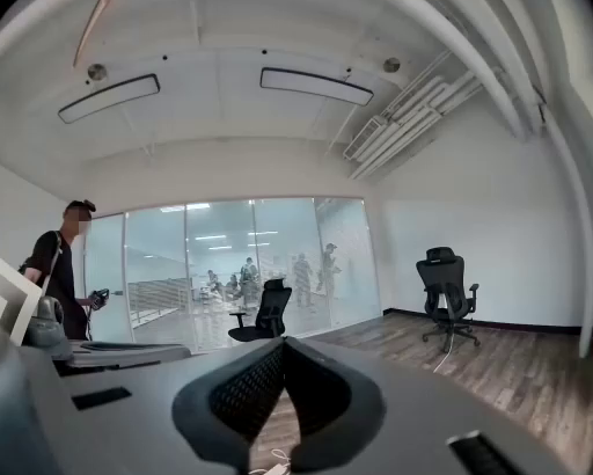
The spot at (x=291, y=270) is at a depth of 2.72 m.
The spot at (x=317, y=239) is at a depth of 2.94 m.
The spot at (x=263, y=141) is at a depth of 2.94 m.
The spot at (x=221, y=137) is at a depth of 2.71 m.
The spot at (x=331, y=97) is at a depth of 1.58 m.
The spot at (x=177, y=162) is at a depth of 2.46 m.
